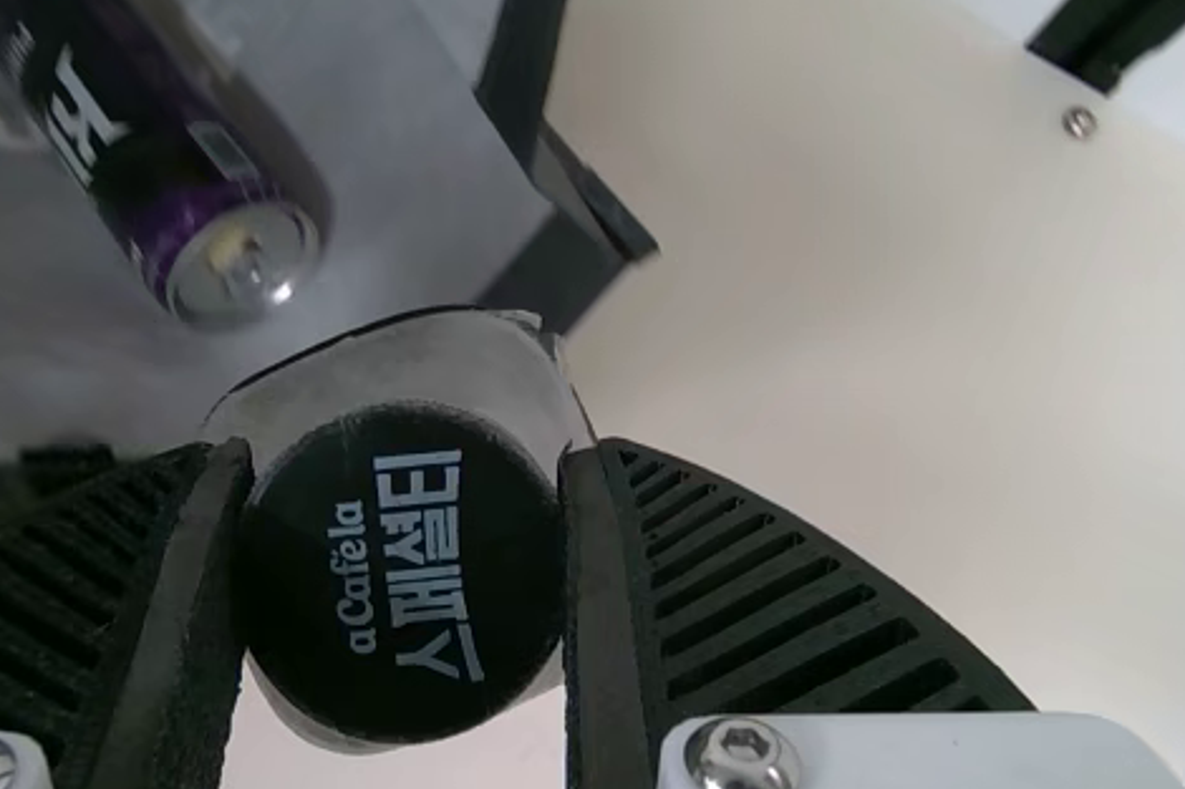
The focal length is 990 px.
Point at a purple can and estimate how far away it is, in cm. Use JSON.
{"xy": [210, 228], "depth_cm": 29.9}
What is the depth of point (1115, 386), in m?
0.38
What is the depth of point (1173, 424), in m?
0.38
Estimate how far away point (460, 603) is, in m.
0.11
